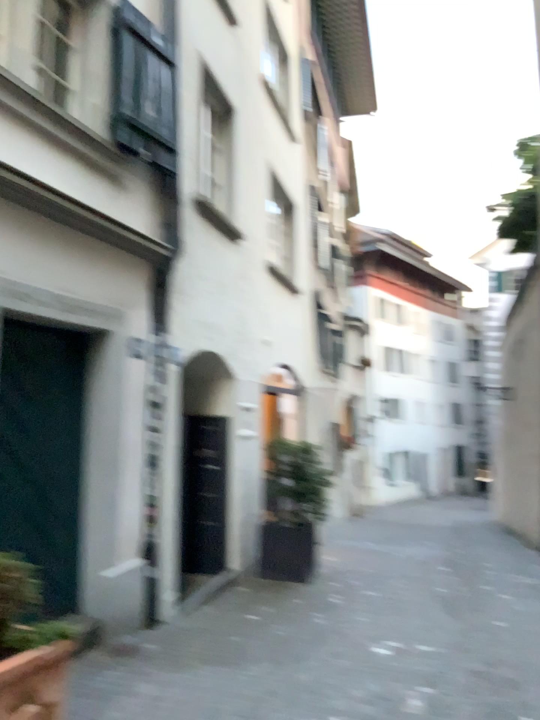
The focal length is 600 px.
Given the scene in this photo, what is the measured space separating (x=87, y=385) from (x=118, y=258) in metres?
0.94

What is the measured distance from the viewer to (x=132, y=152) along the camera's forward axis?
4496 mm

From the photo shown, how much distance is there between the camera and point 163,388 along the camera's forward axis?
4789mm

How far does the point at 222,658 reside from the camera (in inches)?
157

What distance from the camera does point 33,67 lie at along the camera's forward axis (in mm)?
3756

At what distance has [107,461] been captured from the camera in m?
4.30

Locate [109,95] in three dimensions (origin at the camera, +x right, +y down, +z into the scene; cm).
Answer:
(-115, -186, 437)

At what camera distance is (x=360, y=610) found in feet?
16.2

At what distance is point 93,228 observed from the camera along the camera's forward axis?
3.99 metres

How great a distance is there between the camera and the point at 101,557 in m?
4.28

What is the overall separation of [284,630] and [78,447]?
6.68ft

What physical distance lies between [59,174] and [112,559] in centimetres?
267

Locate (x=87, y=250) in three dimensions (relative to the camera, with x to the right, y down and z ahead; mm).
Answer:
(-1211, -679, 4027)

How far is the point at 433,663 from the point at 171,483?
227 cm

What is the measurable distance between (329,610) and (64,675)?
2786 millimetres

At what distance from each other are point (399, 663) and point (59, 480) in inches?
99.6

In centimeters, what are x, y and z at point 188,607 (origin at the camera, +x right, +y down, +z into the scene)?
(-65, 208, 491)

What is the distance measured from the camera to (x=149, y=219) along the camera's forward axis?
4656 millimetres
